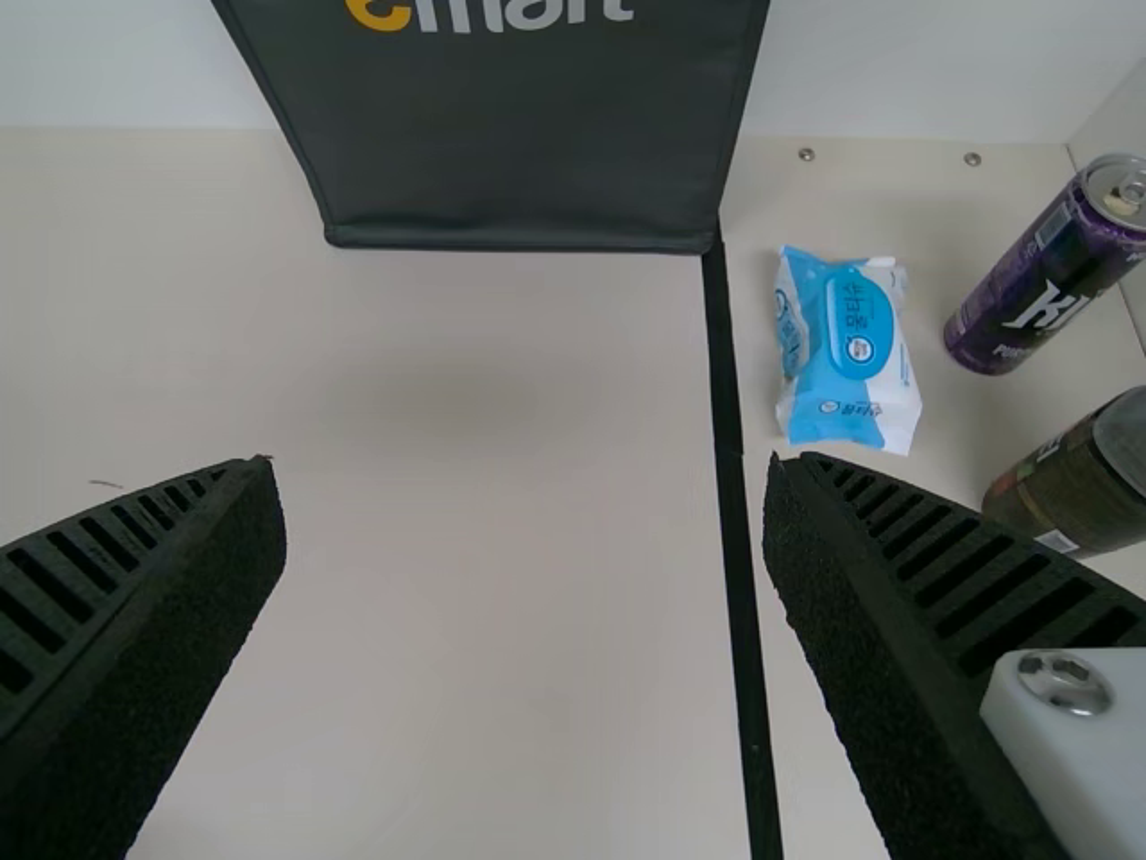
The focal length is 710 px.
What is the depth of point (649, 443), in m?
0.48
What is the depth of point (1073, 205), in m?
0.39
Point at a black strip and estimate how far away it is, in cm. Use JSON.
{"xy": [729, 398], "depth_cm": 49.2}
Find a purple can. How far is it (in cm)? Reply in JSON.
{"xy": [1084, 242], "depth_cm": 38.7}
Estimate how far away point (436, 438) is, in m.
0.48
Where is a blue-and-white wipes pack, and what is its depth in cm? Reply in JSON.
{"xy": [849, 389], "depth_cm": 44.0}
